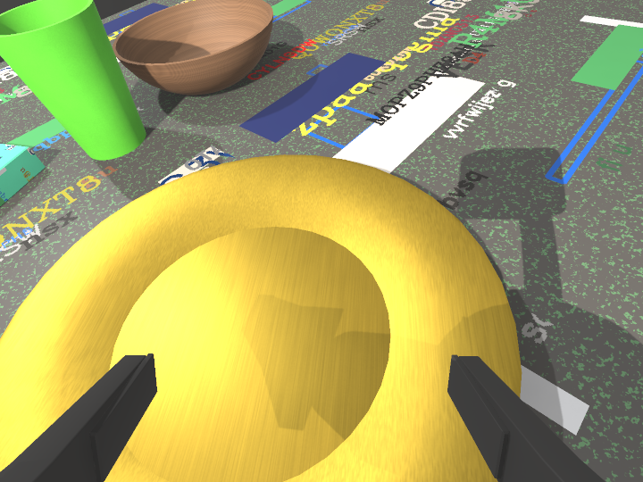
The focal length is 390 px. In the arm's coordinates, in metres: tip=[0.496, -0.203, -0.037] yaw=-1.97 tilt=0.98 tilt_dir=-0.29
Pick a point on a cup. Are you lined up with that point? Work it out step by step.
Cup: pixel (73, 73)
Where the gripper would land if it went straight down: (321, 414)
Gap right in the image ~ -0.154 m
Gap up in the image ~ 0.205 m
Image right, in the arm's axes = (cos(yaw), sin(yaw)) = (cos(-1.97), sin(-1.97)) = (-0.389, -0.921)
Image up, in the arm's axes = (-sin(yaw), cos(yaw)) = (0.921, -0.389)
Move = gap right * image right + gap up * image up = -0.154 * (-0.389, -0.921) + 0.205 * (0.921, -0.389) = (0.249, 0.062) m
Goal = tip + move = (0.496, -0.203) + (0.249, 0.062) = (0.745, -0.141) m
Distance to move = sqrt(0.249**2 + 0.062**2) = 0.257 m
Lined up (within 0.02 m)? 0.257 >= 0.02, so no
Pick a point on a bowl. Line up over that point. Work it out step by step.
Bowl: pixel (196, 39)
Where the gripper would land if it went straight down: (321, 414)
Gap right in the image ~ -0.123 m
Gap up in the image ~ 0.379 m
Image right, in the arm's axes = (cos(yaw), sin(yaw)) = (cos(-1.97), sin(-1.97)) = (-0.389, -0.921)
Image up, in the arm's axes = (-sin(yaw), cos(yaw)) = (0.921, -0.389)
Move = gap right * image right + gap up * image up = -0.123 * (-0.389, -0.921) + 0.379 * (0.921, -0.389) = (0.397, -0.034) m
Goal = tip + move = (0.496, -0.203) + (0.397, -0.034) = (0.893, -0.237) m
Distance to move = sqrt(0.397**2 + (-0.034)**2) = 0.398 m
Lined up to begin with (within 0.02 m)? 0.398 >= 0.02, so no
